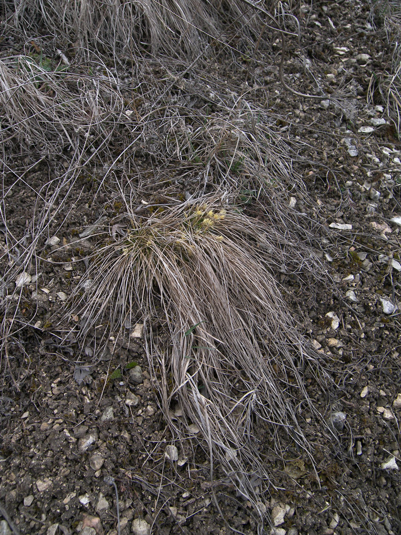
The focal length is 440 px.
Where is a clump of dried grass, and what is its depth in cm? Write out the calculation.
Location: (207, 325)
Opposite edges: (151, 207), (267, 483)
Size in pixels = √((267 − 151)² + (483 − 207)²) = 299 px
Physical size ≈ 35.0 cm
Distance from the camera = focal length × physical size / size in pixels = 440 × 35.0 / 299 = 51.5 cm
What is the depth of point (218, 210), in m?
0.578
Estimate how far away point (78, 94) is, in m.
0.618
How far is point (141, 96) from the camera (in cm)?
65.9
